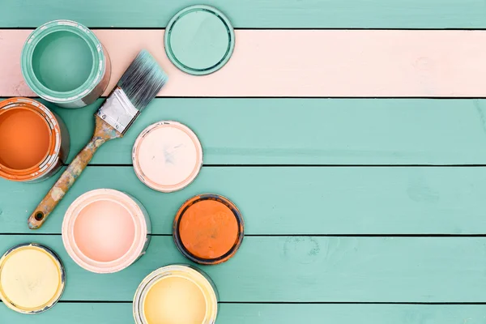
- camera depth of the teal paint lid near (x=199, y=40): 86.6 centimetres.
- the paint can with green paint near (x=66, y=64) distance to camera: 82.5 centimetres.
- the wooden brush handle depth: 83.9 centimetres.
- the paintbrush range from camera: 84.6 centimetres.
